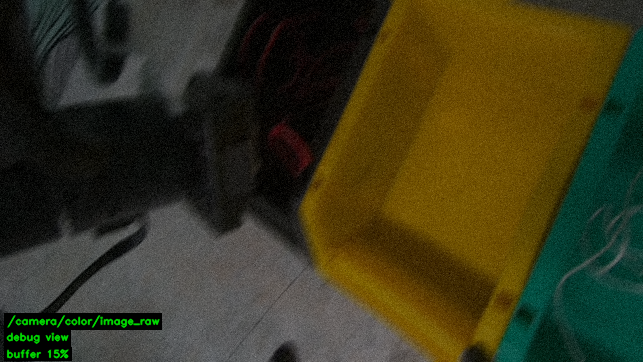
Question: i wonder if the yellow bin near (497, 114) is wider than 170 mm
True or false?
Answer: False

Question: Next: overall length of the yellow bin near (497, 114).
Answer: About 179 mm

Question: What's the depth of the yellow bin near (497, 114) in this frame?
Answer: About 260 mm

